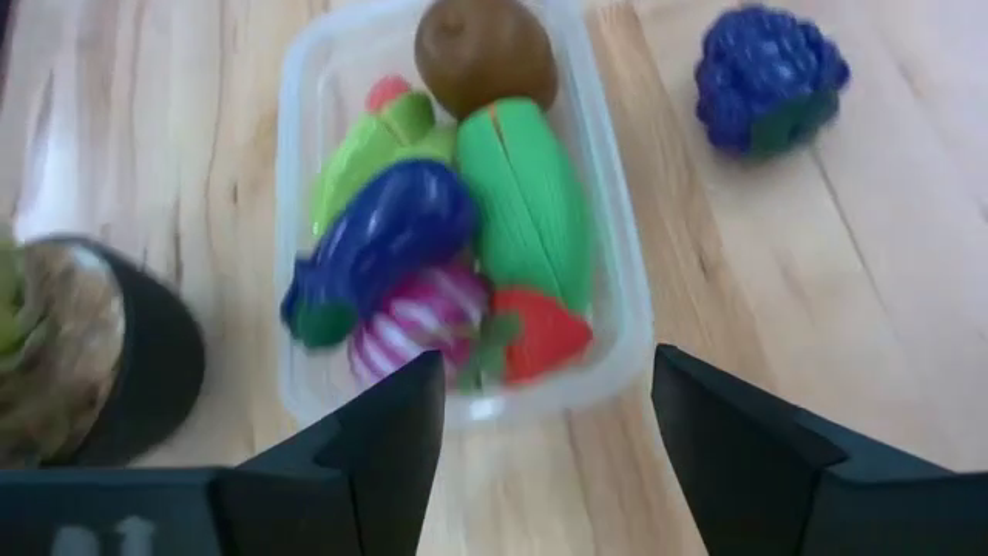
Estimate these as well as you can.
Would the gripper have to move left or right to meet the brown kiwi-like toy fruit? left
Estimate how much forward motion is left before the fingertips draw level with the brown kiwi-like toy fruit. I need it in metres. 0.097 m
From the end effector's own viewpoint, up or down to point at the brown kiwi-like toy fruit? up
